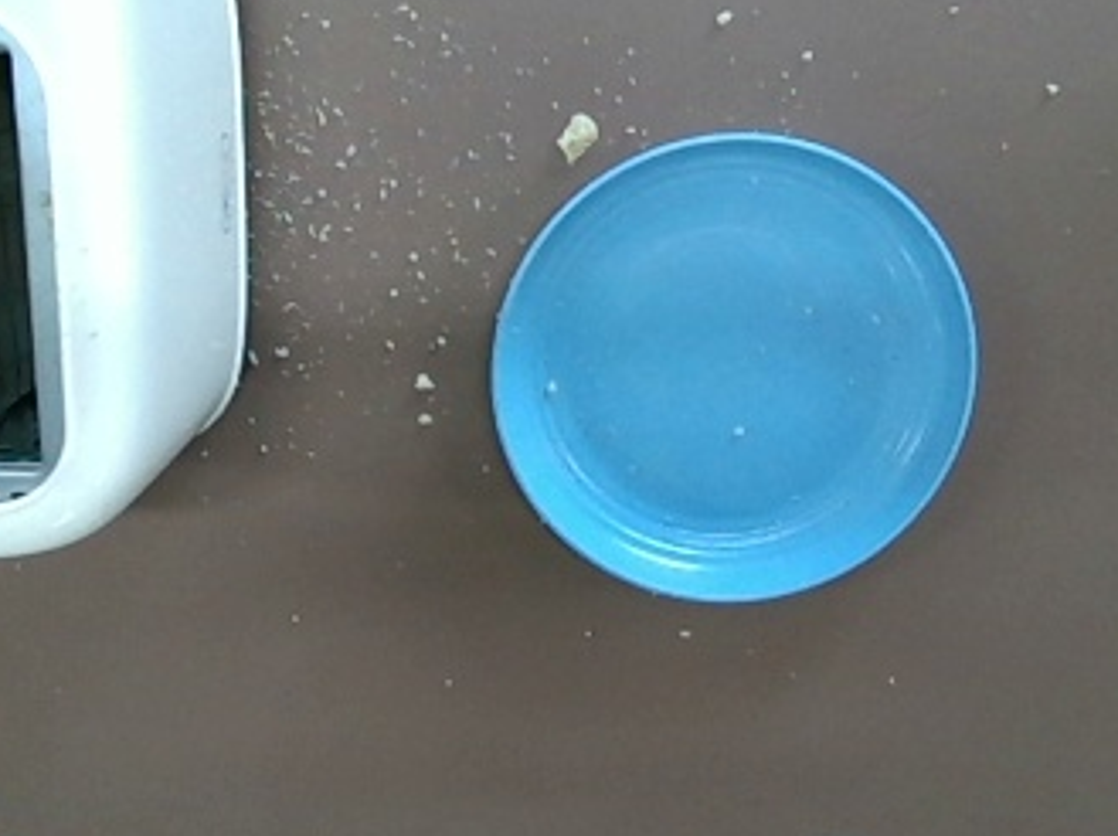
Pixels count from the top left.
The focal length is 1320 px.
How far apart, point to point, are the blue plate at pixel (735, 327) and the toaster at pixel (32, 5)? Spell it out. three hundred two millimetres
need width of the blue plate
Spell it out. one hundred ninety-seven millimetres
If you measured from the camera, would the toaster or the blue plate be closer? the toaster
